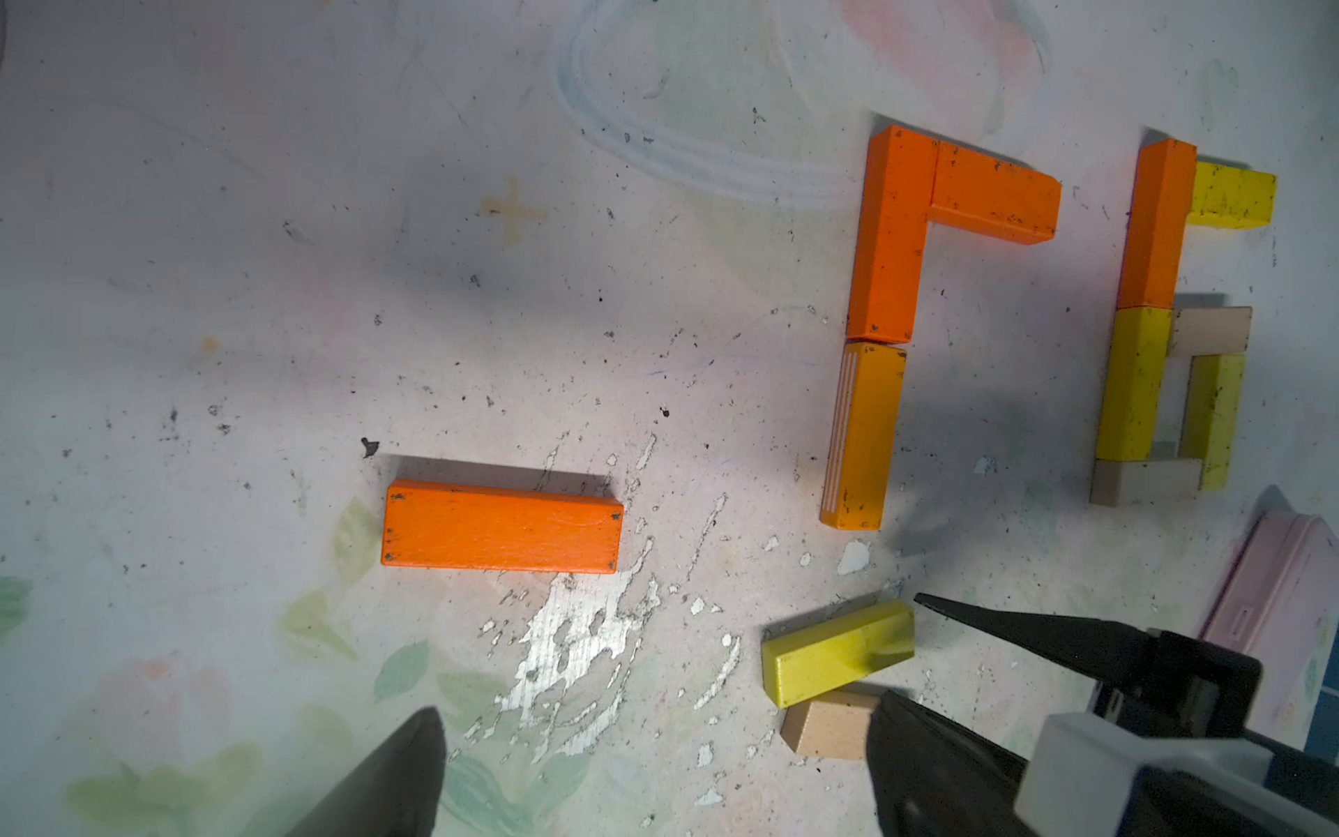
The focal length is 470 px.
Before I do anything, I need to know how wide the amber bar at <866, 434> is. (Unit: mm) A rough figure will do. 32
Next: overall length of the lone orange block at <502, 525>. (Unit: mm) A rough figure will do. 88
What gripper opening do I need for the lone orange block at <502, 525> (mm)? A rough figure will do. 30
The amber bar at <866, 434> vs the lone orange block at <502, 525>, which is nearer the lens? lone orange block
